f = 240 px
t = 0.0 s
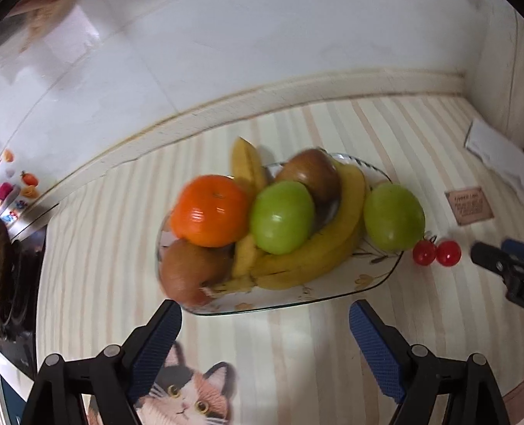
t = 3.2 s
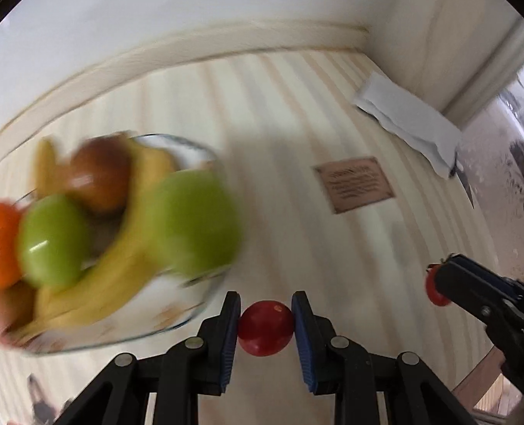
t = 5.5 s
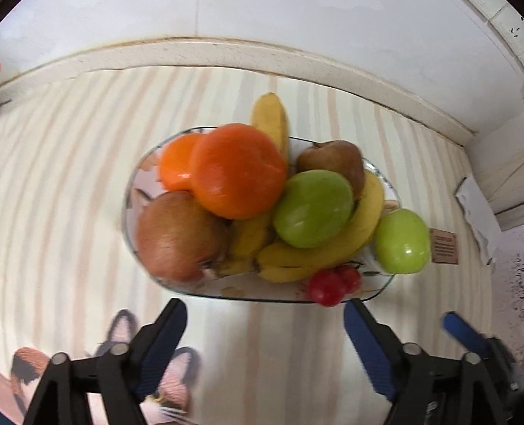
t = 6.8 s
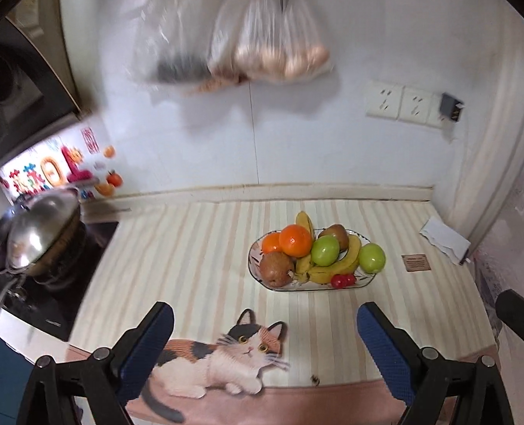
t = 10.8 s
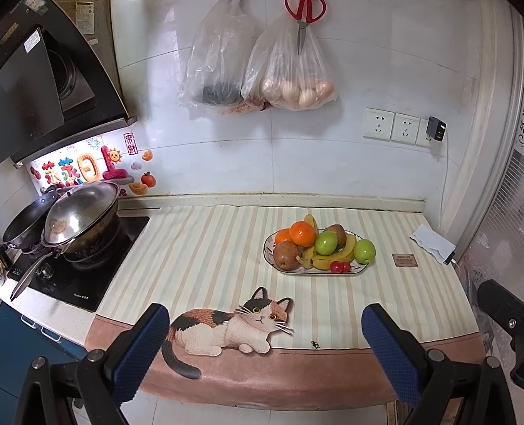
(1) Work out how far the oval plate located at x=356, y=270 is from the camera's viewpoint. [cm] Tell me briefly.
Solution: Somewhere near 53.2 centimeters.
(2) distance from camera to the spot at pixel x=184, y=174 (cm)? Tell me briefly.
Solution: Around 76.1 centimeters.
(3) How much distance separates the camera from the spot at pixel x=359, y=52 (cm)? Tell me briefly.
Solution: It's 47.4 centimeters away.
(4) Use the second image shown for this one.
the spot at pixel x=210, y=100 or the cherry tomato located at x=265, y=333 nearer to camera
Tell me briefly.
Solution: It looks like the cherry tomato located at x=265, y=333 is nearer.
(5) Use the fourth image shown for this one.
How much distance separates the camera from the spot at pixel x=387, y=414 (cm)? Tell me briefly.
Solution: About 23.9 centimeters.
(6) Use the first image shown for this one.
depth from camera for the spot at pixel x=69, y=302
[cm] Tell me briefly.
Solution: The spot at pixel x=69, y=302 sits about 29.7 centimeters away.
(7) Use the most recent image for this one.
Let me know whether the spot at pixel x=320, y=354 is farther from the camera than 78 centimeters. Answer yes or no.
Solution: No.
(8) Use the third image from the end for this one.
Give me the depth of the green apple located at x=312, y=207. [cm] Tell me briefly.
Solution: Roughly 15.2 centimeters.
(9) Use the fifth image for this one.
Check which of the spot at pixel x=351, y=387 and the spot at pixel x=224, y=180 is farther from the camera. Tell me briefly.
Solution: The farther one is the spot at pixel x=224, y=180.
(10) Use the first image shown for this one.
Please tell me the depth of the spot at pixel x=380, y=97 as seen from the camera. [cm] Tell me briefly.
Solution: Roughly 33.7 centimeters from the viewpoint.
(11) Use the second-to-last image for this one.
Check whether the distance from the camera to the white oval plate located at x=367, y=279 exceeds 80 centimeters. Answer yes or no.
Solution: No.
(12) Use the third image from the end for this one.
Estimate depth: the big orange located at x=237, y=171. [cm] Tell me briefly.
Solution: That's 13.2 centimeters.
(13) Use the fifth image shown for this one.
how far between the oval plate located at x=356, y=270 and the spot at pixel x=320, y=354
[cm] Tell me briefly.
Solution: 22.8 centimeters
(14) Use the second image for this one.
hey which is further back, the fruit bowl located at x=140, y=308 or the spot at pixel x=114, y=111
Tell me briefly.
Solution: The spot at pixel x=114, y=111 is farther.
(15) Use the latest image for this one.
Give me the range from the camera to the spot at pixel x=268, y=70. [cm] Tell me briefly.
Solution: 46.9 centimeters from the camera.
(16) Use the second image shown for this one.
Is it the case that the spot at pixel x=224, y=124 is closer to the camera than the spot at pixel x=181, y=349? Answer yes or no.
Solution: No.
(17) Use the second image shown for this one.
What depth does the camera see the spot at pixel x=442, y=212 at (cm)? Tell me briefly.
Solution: Looks like 20.8 centimeters.
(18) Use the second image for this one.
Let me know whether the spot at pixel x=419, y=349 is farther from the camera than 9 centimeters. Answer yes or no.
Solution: Yes.
